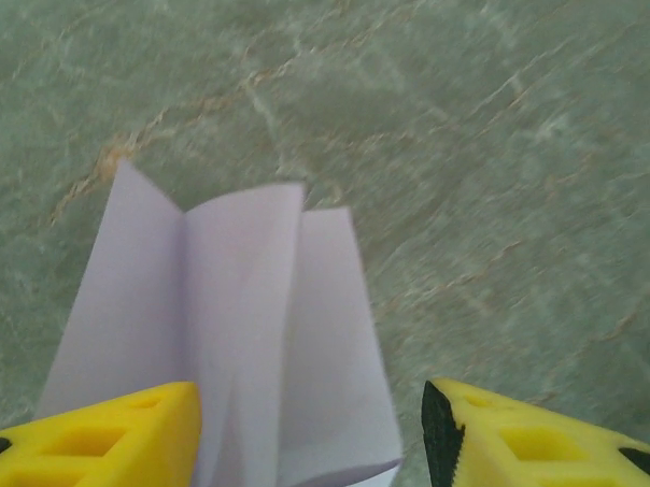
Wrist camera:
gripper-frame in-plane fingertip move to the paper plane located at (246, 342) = left 2 cm, down 2 cm
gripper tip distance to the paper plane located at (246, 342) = 6 cm
